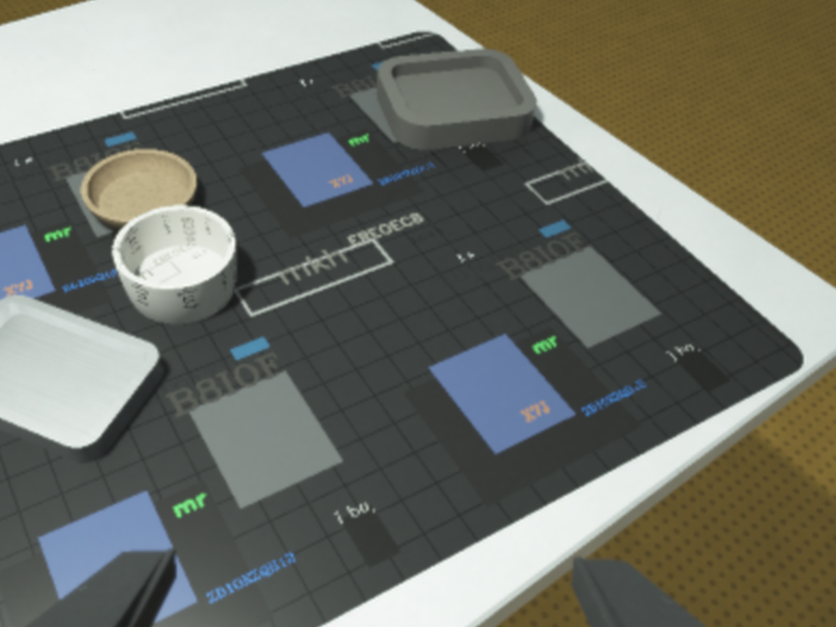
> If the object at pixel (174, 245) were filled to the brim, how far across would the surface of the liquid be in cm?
5.2 cm
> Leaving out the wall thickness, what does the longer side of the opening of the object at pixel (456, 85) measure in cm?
7.3 cm
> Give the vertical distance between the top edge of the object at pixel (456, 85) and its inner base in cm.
0.9 cm
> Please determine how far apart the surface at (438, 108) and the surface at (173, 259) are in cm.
19.8 cm
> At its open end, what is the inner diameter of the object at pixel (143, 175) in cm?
5.5 cm
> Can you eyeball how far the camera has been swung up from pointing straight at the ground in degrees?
43 degrees
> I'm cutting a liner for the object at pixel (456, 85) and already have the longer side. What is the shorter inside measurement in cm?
5.9 cm
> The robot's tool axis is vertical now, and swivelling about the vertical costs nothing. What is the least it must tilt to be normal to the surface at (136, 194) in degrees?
0 degrees
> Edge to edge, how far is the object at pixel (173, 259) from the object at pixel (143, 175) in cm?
1.0 cm
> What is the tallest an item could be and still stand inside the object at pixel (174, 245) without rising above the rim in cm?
2.3 cm
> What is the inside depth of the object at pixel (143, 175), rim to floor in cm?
1.0 cm
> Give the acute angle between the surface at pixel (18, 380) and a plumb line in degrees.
90 degrees
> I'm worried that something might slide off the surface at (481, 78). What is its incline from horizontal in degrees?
2 degrees
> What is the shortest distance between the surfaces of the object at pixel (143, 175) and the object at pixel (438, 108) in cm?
12.6 cm
